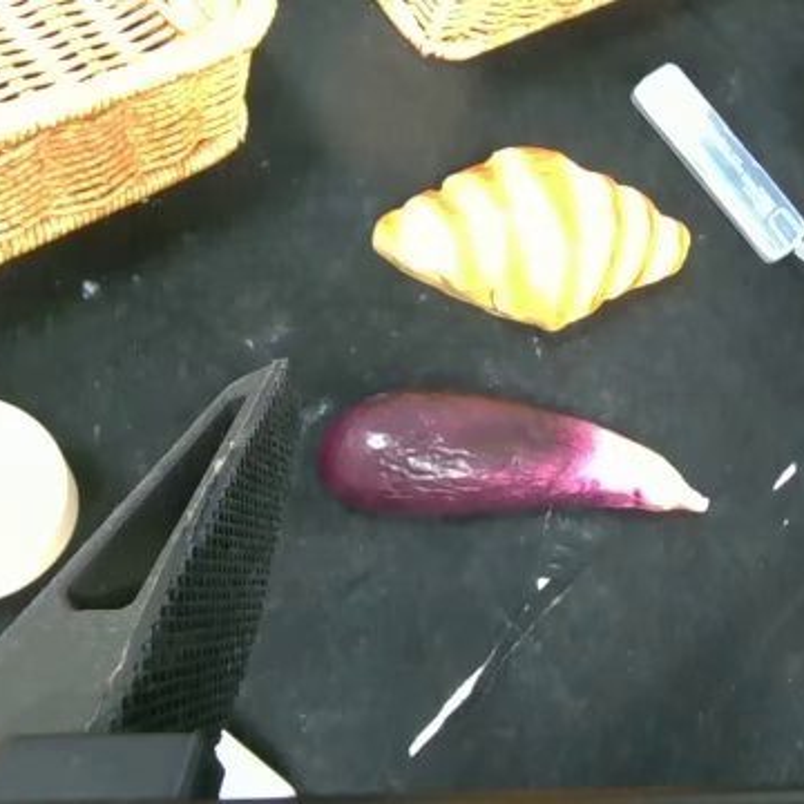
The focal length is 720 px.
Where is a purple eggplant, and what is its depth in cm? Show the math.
Position in the image: (501, 456)
Opposite edges: (513, 403), (513, 510)
Apparent span = 510 - 403 = 107 px
Physical span ≈ 4.0 cm
Depth = focal length × physical span / apparent span = 720 × 4.0 / 107 = 26.9 cm
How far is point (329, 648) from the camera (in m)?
0.251
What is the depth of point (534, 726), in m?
0.272
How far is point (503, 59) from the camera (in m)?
0.372
